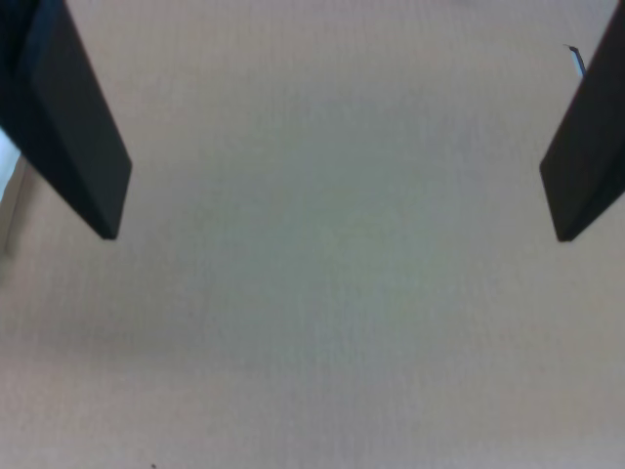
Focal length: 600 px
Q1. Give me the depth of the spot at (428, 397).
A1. 0.260 m.

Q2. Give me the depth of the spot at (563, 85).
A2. 0.388 m.

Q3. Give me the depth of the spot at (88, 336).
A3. 0.232 m.

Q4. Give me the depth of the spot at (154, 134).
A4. 0.285 m.

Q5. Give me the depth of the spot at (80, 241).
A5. 0.249 m.

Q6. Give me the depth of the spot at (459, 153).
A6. 0.336 m.

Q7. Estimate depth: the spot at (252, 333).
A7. 0.251 m.

